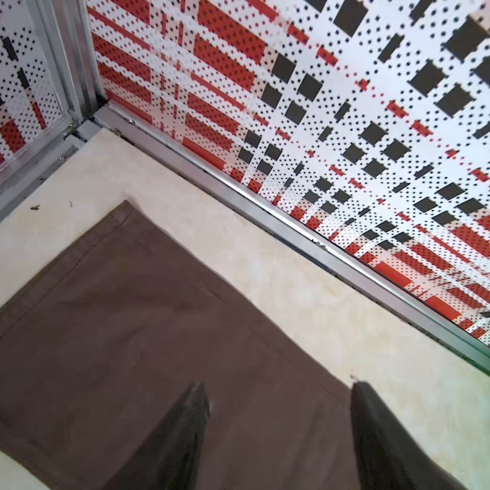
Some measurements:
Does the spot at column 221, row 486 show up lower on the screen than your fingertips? Yes.
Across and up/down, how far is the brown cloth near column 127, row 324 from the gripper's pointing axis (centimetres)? 15.7 cm to the left, 11.3 cm down.
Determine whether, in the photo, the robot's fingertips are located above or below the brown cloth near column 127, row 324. Below.
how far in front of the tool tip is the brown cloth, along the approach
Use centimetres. Around 15.8 cm.
